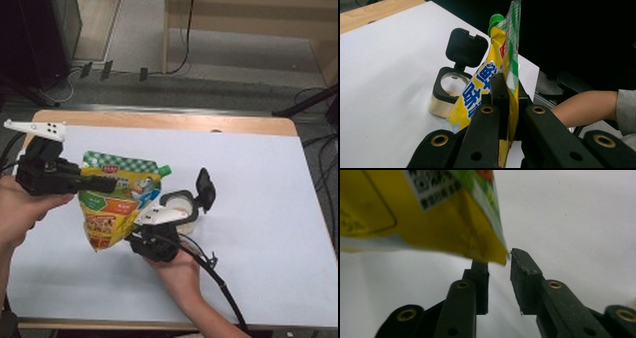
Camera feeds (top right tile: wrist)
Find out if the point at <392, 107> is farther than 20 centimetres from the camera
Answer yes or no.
yes
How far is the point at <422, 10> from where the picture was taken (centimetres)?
52.1
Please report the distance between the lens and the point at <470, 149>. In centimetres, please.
5.2
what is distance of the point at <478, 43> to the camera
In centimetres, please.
28.6
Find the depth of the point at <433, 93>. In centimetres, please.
27.2
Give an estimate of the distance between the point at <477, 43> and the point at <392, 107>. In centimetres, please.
21.1
